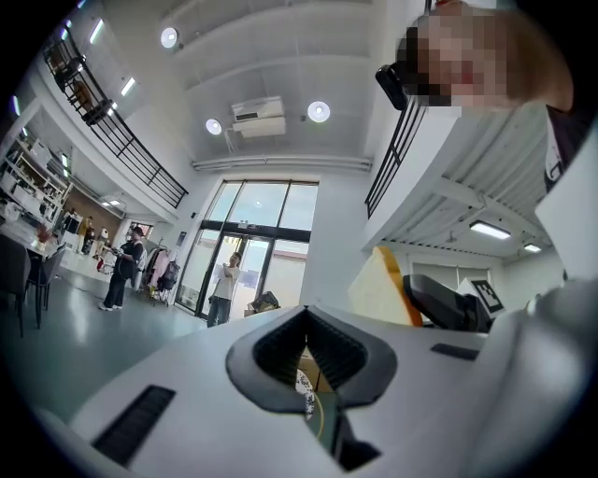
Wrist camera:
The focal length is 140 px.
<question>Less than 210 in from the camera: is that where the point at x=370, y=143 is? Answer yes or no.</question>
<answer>Yes</answer>
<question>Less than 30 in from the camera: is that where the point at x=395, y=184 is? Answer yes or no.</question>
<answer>No</answer>
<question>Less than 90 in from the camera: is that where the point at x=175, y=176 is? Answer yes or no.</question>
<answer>No</answer>
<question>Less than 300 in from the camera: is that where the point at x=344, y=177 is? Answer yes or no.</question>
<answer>Yes</answer>
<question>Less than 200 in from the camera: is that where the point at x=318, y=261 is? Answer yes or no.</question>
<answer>Yes</answer>
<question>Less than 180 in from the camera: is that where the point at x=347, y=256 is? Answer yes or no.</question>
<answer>Yes</answer>
